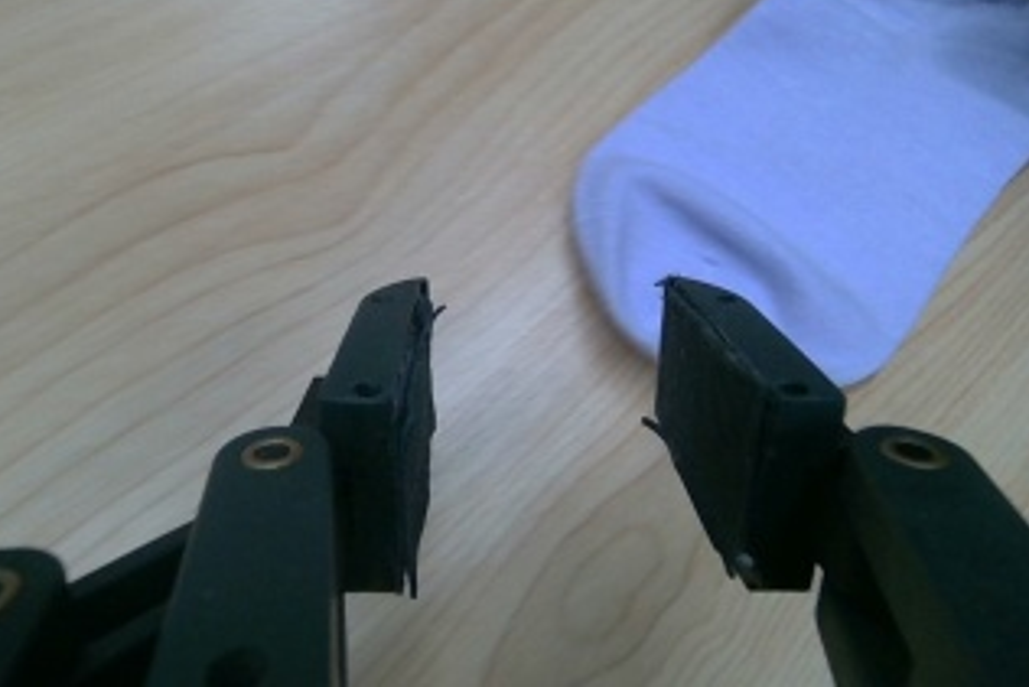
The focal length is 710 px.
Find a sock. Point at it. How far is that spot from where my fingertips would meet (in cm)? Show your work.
Where the fingertips would meet: at (532, 343), depth: about 11.4 cm
Sock: at (796, 180), depth: about 17.8 cm
Ahead = object depth - fingertip depth = 17.8 - 11.4 = 6.4 cm
Right of the fingertips: about 7.2 cm
Down from the fingertips: about -3.7 cm
Straight-line distance = sqrt(ahead^2 + right^2 + down^2) = sqrt(6.4^2 + 7.2^2 + (-3.7)^2) = 10.3 cm
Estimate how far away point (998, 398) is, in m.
0.157
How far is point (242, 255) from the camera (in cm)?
15.5
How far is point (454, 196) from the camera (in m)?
0.167
